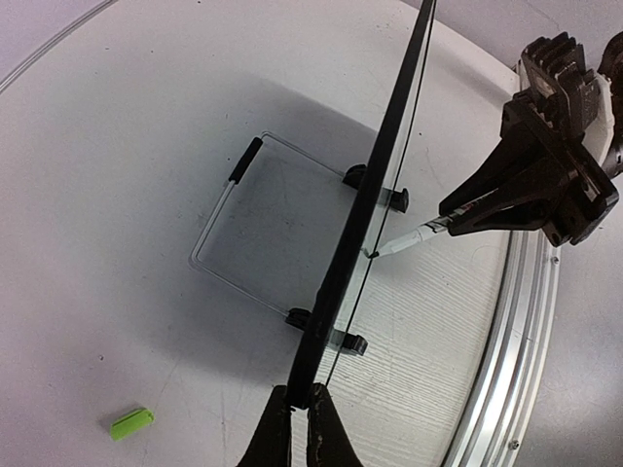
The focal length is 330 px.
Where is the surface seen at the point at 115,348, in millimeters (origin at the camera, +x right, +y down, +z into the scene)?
(-162, 104, 241)

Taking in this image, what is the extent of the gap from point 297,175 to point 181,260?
144 millimetres

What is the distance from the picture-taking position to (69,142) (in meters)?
0.302

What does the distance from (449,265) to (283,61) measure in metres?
0.327

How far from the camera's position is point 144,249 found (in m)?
0.280

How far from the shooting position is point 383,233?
33.3 centimetres

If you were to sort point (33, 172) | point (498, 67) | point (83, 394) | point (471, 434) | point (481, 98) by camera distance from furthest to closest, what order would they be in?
point (498, 67)
point (481, 98)
point (33, 172)
point (471, 434)
point (83, 394)

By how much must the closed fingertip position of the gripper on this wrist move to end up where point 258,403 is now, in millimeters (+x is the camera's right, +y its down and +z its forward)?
(-38, 95, 156)

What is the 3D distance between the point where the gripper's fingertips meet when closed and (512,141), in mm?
196

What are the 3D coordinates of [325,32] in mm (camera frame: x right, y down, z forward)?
(34, -299, 448)

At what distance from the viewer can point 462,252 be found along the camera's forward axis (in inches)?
13.56

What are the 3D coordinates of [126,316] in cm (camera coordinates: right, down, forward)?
(-15.4, 7.8, 25.4)

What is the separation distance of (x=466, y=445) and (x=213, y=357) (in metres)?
0.263

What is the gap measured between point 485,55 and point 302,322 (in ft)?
2.045

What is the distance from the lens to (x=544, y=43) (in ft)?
0.336

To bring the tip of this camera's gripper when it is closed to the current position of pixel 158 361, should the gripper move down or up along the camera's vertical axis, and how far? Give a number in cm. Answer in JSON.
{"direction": "down", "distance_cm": 6.1}

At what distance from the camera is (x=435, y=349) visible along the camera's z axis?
296 mm

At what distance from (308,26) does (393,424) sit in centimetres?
53.0

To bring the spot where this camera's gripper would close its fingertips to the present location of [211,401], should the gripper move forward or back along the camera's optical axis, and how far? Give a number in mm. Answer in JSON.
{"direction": "forward", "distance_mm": 149}

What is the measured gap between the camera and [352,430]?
0.832 feet

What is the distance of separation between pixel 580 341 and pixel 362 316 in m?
0.337

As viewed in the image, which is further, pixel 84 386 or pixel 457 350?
pixel 457 350

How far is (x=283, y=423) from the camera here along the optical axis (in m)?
0.070

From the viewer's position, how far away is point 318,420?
2.80 inches

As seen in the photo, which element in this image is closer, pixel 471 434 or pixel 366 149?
pixel 471 434

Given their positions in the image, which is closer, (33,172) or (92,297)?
(92,297)

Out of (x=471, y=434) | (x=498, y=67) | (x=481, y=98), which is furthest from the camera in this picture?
(x=498, y=67)
